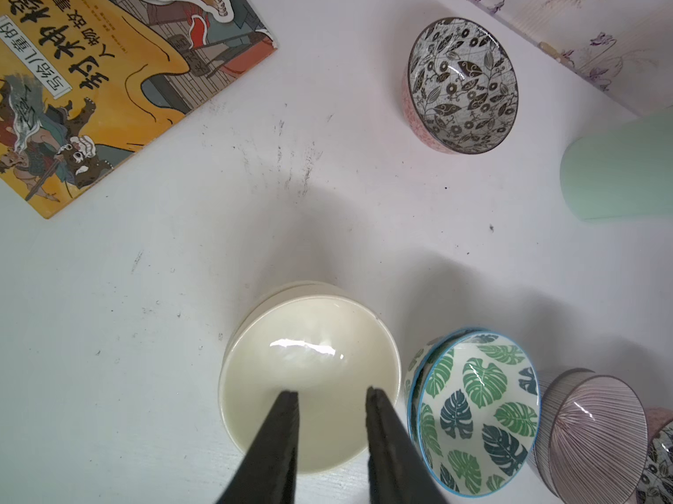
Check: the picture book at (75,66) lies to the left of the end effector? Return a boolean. True
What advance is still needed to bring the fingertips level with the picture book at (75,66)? 19.1 centimetres
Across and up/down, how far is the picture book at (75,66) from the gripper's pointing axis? Left: 19.4 centimetres; up: 9.4 centimetres
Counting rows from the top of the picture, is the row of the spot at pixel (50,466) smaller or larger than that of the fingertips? Larger
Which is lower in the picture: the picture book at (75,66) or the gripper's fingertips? The gripper's fingertips
